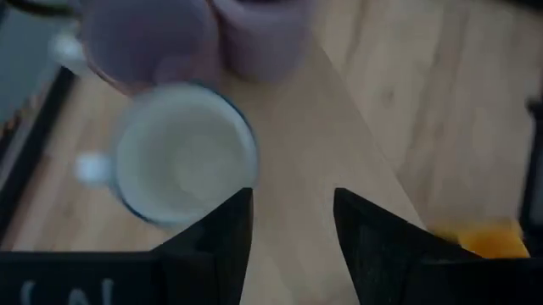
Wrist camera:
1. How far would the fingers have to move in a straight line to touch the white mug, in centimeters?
8.0 cm
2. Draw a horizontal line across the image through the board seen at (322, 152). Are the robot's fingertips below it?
yes
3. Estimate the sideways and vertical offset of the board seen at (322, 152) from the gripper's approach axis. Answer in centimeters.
3.9 cm right; 3.7 cm down
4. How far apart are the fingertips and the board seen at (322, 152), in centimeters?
17.4 cm
